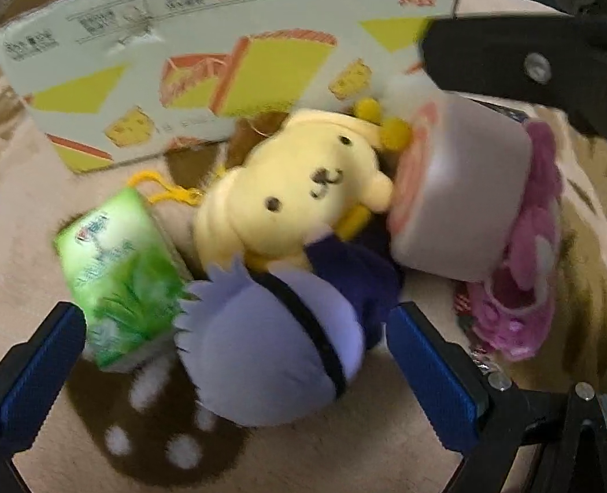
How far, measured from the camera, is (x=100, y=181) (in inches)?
7.51

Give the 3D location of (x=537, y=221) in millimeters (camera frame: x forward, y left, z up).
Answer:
(135, -107, 7)

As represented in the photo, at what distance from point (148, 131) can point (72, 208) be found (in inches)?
2.74

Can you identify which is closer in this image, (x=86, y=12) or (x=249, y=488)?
(x=86, y=12)

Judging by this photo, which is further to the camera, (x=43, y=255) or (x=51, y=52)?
(x=43, y=255)

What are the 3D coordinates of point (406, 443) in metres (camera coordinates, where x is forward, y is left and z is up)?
(0.151, -0.055, -0.097)

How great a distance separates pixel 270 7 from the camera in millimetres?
133

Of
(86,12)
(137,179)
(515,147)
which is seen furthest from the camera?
(137,179)

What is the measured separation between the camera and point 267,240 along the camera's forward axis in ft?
0.506

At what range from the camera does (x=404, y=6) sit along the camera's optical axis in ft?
0.486

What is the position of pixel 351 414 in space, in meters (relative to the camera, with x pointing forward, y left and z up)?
(0.157, -0.026, -0.080)

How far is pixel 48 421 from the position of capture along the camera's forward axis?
140 millimetres

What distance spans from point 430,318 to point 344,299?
70 mm

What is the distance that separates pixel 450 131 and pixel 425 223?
0.039 meters

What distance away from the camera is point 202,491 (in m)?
0.137

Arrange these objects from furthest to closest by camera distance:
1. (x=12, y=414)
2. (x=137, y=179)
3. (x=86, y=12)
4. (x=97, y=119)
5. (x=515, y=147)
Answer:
(x=137, y=179)
(x=97, y=119)
(x=515, y=147)
(x=86, y=12)
(x=12, y=414)

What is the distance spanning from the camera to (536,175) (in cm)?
14.7

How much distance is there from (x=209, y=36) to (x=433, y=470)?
237 mm

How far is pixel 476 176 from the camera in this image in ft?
0.443

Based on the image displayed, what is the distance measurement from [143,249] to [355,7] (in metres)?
0.153

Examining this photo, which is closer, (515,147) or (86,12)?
(86,12)

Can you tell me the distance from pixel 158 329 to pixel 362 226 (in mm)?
104

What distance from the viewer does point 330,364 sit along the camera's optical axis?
0.120m
